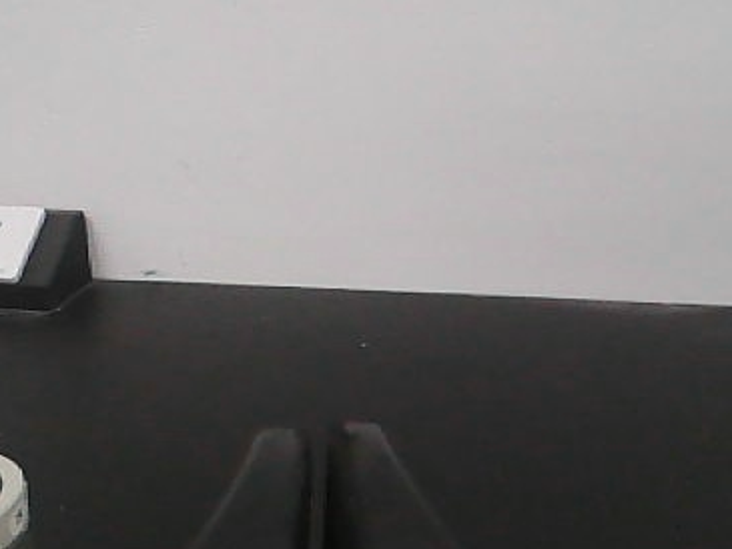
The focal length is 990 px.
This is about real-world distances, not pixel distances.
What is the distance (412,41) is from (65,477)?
45.1 centimetres

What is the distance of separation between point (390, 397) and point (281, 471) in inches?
23.60

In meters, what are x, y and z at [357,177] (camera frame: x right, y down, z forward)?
(-0.007, -0.087, 0.877)

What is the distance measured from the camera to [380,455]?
114 millimetres

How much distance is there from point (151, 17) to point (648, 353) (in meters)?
0.497

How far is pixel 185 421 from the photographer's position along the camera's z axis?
0.666 m

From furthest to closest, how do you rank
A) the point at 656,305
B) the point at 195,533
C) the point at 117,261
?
the point at 117,261 > the point at 656,305 > the point at 195,533

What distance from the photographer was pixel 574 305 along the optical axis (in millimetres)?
871

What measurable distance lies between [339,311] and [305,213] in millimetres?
100

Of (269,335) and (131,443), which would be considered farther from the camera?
(269,335)

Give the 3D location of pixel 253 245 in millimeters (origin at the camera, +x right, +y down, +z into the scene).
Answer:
(-104, -27, 912)

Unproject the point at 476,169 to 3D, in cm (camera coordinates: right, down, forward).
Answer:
(9.5, -9.2, 86.3)

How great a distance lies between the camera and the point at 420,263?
2.950 feet

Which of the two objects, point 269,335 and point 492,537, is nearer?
point 492,537

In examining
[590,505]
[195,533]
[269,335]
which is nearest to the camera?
[195,533]

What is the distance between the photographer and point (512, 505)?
0.575m

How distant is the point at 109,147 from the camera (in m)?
0.896

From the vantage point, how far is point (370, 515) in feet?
0.322

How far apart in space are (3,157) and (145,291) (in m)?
0.185

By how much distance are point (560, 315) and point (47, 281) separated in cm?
44.2

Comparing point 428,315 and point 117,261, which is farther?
point 117,261

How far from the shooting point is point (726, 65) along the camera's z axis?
2.658 feet

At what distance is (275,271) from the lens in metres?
0.919
